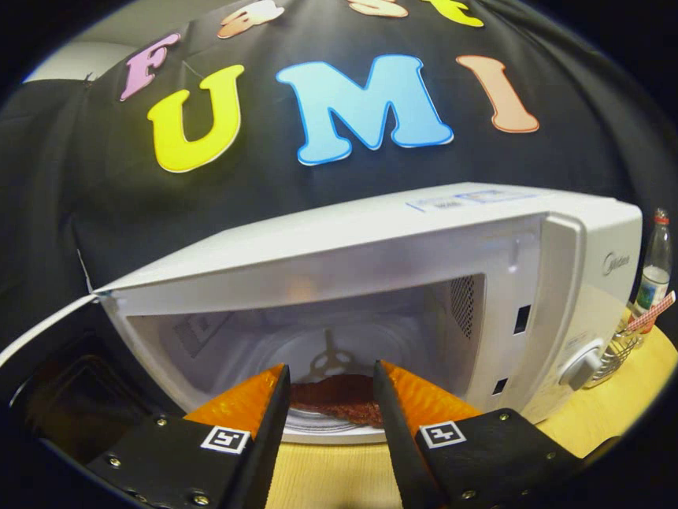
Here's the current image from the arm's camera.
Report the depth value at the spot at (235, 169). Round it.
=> approx. 51cm
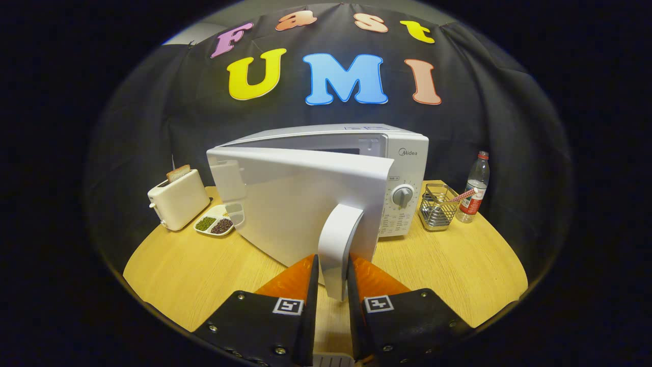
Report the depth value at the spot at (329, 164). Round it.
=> approx. 12cm
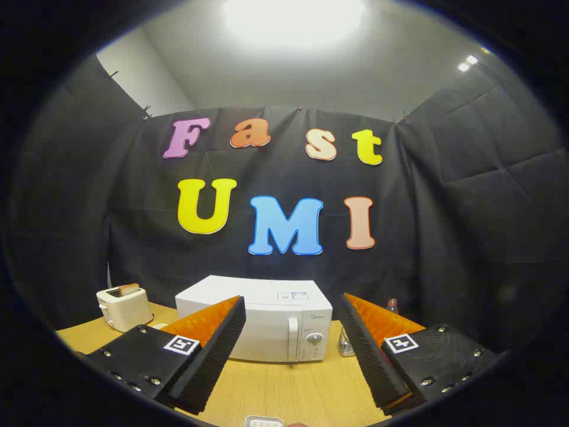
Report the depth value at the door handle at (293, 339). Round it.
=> approx. 36cm
